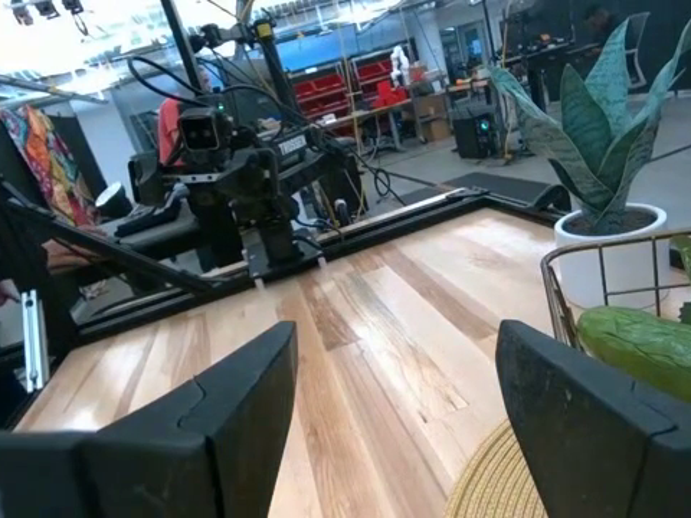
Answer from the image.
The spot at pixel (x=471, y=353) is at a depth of 42.0 centimeters.
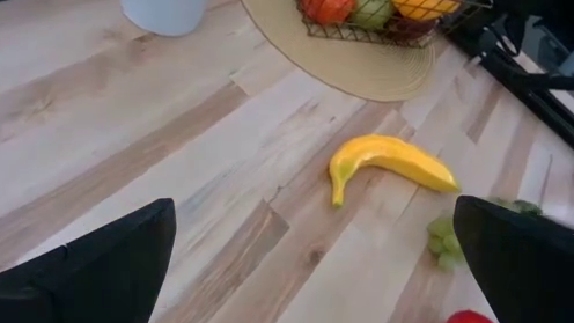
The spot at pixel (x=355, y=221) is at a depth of 41.3 centimeters.
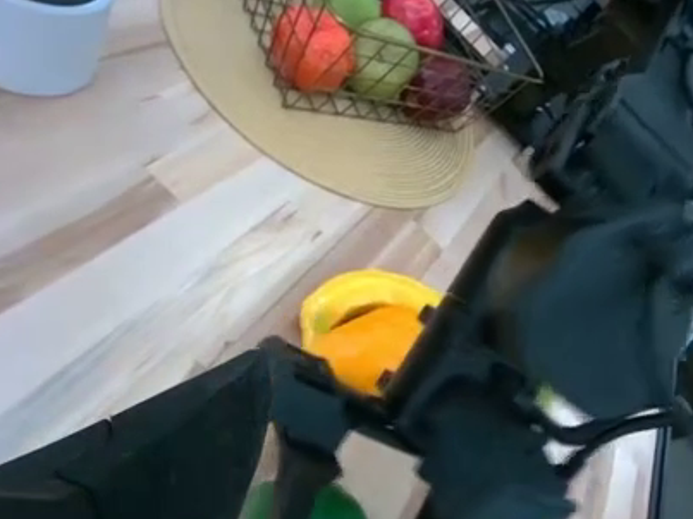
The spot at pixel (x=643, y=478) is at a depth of 52.3 centimeters.
